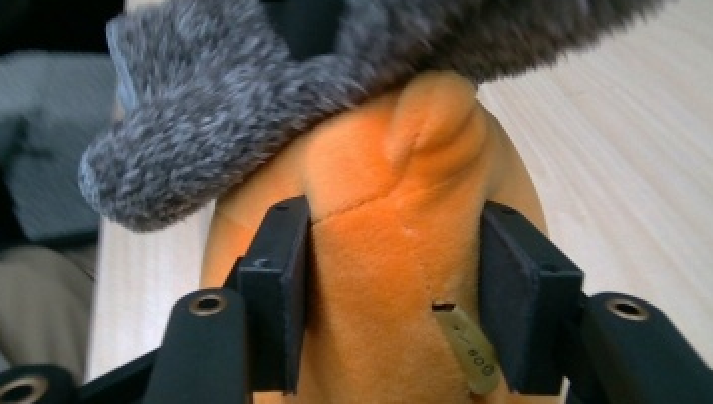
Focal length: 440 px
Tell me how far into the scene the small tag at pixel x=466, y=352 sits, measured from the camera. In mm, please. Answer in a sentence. The z-distance from the camera to the small tag at pixel x=466, y=352 is 84mm.
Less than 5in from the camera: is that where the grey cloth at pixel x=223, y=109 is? Yes.
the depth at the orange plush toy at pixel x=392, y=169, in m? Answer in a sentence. Along the camera's viewing axis, the orange plush toy at pixel x=392, y=169 is 0.095m out.
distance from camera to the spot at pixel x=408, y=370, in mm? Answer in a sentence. From the viewpoint of this photo, the spot at pixel x=408, y=370 is 97mm away.
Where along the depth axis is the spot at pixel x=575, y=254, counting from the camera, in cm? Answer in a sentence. Seen from the camera, the spot at pixel x=575, y=254 lies at a depth of 23.5cm.
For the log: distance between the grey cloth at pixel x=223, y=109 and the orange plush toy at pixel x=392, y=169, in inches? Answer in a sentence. Measured in 3D, the distance from the grey cloth at pixel x=223, y=109 to the orange plush toy at pixel x=392, y=169 is 1.6in.
